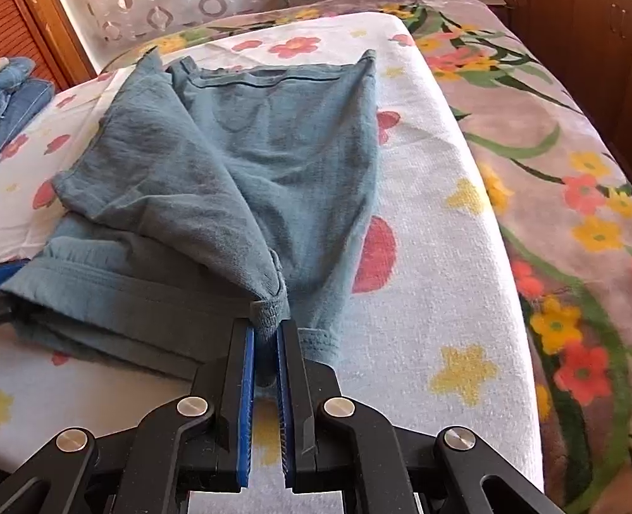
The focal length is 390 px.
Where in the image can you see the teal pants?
[241,173]

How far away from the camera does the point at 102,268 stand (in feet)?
0.592

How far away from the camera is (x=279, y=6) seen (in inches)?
71.13

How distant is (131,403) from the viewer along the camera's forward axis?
15.1 cm

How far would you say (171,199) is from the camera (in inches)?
7.15

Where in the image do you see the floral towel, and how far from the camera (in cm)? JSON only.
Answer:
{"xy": [443, 244], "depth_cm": 17.7}

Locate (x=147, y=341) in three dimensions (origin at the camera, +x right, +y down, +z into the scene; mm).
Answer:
(-72, 38, 159)

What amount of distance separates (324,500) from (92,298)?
139mm

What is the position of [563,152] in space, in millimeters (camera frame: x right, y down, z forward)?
(442, -173, 581)

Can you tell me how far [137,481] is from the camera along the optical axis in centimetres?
5.7

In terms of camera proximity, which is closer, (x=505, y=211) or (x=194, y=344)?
(x=194, y=344)

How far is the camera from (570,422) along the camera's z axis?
0.335 metres

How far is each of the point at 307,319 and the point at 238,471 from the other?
8.7 cm

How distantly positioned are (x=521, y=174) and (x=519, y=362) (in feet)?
1.729

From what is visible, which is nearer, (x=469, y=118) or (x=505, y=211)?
(x=505, y=211)

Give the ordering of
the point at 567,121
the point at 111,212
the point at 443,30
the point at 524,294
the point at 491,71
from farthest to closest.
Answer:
1. the point at 443,30
2. the point at 491,71
3. the point at 567,121
4. the point at 524,294
5. the point at 111,212

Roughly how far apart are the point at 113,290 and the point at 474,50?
103.6 cm

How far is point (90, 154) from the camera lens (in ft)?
0.829

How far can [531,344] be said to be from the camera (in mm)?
400
